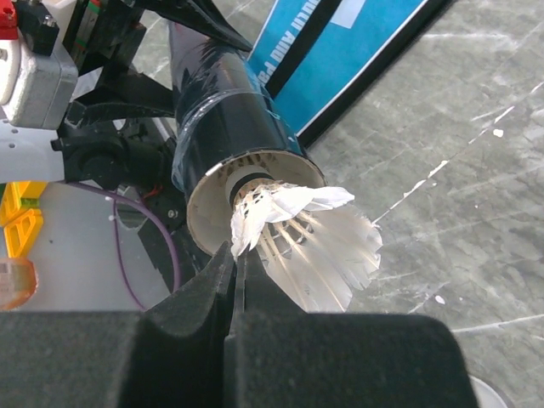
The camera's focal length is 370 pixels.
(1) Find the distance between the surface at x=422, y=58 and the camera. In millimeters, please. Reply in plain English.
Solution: The distance from the camera to the surface at x=422, y=58 is 338 mm.
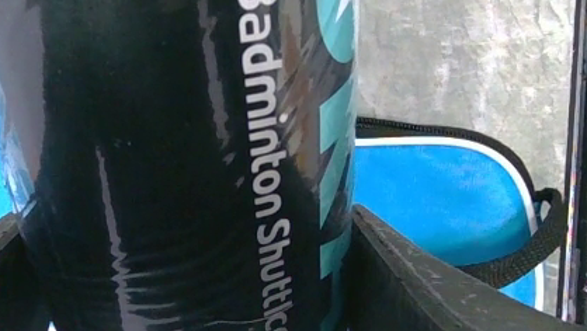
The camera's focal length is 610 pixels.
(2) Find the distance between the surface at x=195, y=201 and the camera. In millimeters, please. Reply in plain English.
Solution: The distance from the camera to the surface at x=195, y=201 is 89 mm.
